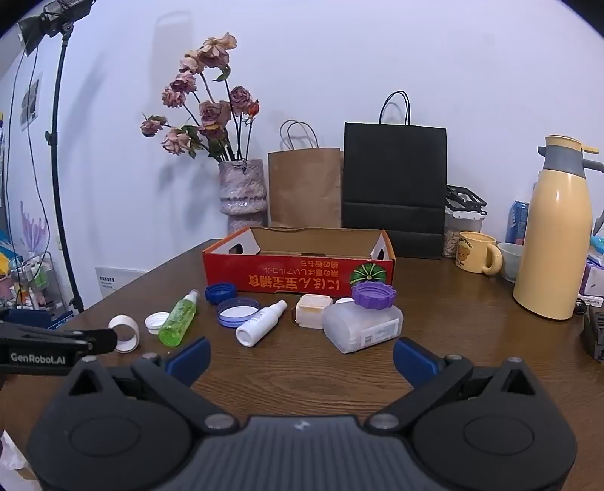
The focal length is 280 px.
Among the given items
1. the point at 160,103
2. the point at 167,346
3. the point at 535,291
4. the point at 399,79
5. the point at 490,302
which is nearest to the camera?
the point at 167,346

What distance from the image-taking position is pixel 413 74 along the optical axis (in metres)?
0.59

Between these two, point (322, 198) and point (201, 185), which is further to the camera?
point (201, 185)

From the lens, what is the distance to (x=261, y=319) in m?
0.35

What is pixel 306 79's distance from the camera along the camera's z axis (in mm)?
665

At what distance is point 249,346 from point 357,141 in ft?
1.74

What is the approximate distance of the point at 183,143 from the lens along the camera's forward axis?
2.026 ft

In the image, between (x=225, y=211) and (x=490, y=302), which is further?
(x=225, y=211)

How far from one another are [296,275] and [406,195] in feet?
1.17

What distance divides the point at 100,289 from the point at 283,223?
110.1 cm

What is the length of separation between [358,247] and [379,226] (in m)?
0.08

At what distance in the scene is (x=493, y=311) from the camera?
1.285 ft

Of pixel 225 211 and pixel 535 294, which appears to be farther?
pixel 225 211

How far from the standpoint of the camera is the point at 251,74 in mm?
690

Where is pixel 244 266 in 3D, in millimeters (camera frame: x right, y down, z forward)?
(-101, -12, 469)

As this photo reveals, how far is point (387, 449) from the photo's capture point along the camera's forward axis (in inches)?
1.73

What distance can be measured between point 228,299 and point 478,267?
531 mm

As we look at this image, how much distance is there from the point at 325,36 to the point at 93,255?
1368 millimetres

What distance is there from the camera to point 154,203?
927mm

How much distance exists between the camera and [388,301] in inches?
12.64

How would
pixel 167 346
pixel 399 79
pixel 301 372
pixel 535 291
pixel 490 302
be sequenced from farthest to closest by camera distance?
pixel 399 79 → pixel 490 302 → pixel 535 291 → pixel 167 346 → pixel 301 372

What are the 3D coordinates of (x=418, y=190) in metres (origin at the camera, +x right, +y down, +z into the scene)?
(0.272, -0.197, 0.607)

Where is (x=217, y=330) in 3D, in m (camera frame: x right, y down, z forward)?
(-0.120, 0.080, 0.372)
